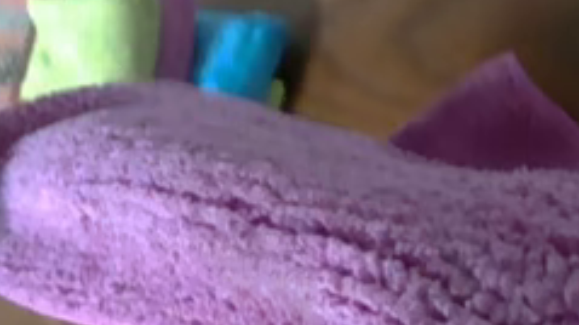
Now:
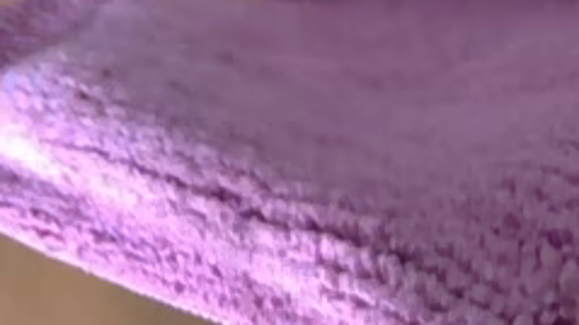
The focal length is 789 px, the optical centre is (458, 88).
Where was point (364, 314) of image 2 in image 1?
on the gripper
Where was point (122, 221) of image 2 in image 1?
moved
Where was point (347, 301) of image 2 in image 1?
on the gripper
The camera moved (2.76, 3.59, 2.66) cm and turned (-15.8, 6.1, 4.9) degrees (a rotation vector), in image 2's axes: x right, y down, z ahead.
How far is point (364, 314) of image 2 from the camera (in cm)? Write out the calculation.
In image 1: it moves with the camera, so can't triangulate
Depth by eye ≈ 8.9 cm
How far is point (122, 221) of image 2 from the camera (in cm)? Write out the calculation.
In image 1: it moved, so can't triangulate
Depth by eye ≈ 16.4 cm
